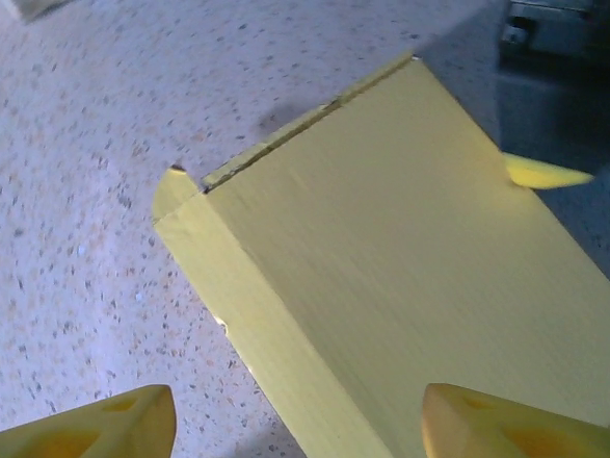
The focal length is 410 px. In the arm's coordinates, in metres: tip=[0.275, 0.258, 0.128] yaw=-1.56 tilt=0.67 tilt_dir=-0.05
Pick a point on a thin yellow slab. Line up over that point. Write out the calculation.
Thin yellow slab: at (371, 259)
Spot straight below the gripper: (287, 374)
Offset right in the image ≈ 0.039 m
Offset up in the image ≈ 0.051 m
Image right, in the arm's axes = (cos(yaw), sin(yaw)) = (cos(-1.56), sin(-1.56)) = (0.011, -1.000)
Image up, in the arm's axes = (-sin(yaw), cos(yaw)) = (1.000, 0.011)
Move = offset right × image right + offset up × image up = 0.039 × (0.011, -1.000) + 0.051 × (1.000, 0.011) = (0.051, -0.038) m
Goal = tip + move = (0.275, 0.258) + (0.051, -0.038) = (0.326, 0.220) m
Distance to move = √(0.051² + (-0.038)²) = 0.064 m
Lined up to begin with (within 0.02 m)? 0.064 ≥ 0.02, so no
